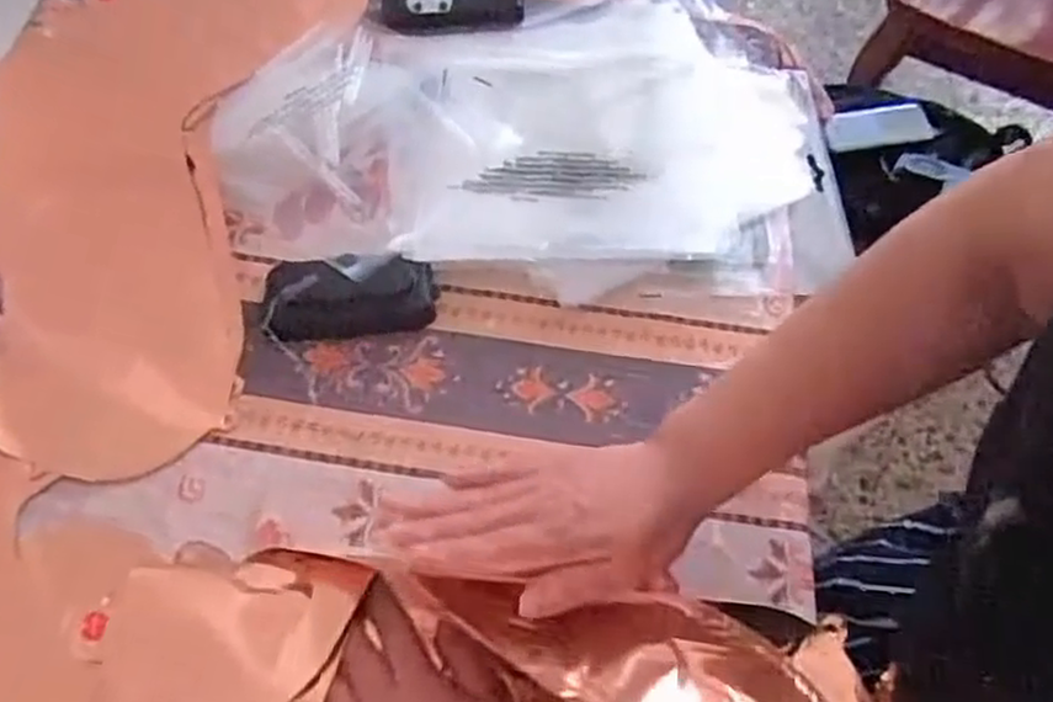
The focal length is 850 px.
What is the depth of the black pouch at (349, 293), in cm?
54.9
